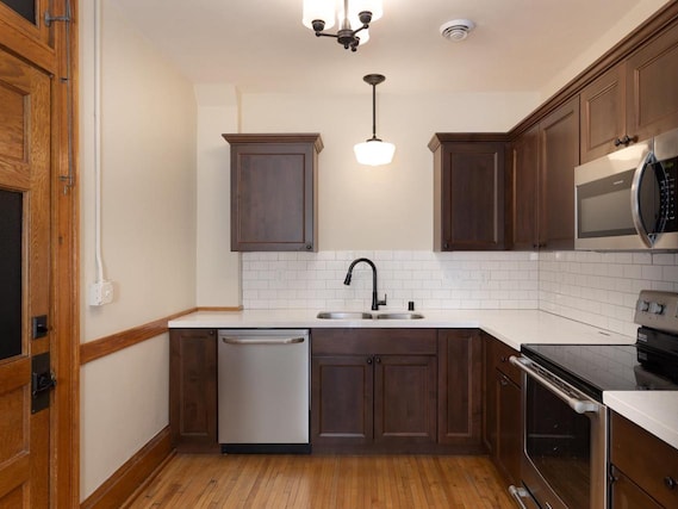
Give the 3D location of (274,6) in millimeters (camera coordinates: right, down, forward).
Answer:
(-326, -1263, 2347)

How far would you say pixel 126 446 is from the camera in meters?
2.51

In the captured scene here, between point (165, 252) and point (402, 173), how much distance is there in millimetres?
1862

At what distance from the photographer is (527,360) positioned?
81.6 inches

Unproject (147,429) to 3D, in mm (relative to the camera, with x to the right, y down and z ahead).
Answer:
(-1135, 1038, 2753)

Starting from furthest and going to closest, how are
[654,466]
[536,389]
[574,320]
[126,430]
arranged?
[574,320] > [126,430] > [536,389] > [654,466]

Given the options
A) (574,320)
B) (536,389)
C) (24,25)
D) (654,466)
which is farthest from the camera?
(574,320)

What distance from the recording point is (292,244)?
328 cm

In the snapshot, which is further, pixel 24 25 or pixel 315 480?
pixel 315 480

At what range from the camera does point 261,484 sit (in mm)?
2644

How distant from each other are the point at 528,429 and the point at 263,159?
2.37 m

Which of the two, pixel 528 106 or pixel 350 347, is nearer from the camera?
pixel 350 347

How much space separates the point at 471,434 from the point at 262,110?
2.81 meters

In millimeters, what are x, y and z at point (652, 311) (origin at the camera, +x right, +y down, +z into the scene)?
(1323, 241, 1894)

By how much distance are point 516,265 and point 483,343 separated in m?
0.95

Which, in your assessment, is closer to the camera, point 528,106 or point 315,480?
point 315,480

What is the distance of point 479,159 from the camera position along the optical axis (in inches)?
128

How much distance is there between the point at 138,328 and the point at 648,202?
2520 mm

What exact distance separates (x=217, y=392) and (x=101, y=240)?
1.28m

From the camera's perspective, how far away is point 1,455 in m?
1.59

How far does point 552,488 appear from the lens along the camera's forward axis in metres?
1.86

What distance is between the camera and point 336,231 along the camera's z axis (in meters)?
3.65

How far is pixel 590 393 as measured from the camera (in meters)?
1.53
